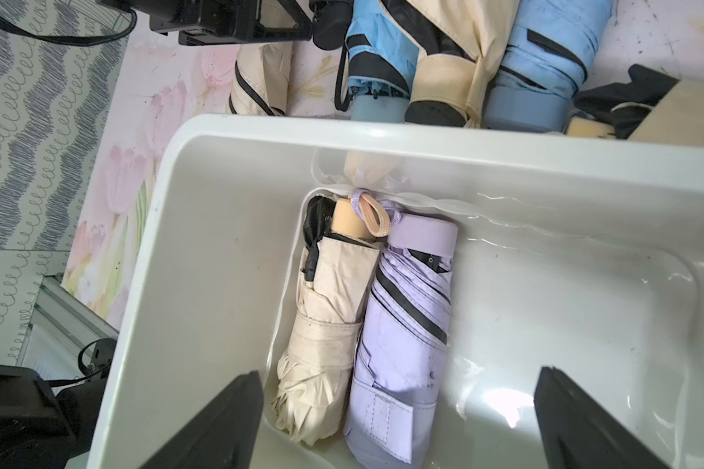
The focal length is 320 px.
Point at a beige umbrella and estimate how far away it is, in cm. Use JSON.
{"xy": [340, 254], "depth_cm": 22.5}
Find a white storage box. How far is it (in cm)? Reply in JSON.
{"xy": [653, 268], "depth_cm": 19.7}
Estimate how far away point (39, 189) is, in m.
0.49
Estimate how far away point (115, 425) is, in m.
0.17
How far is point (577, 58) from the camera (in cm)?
21.0
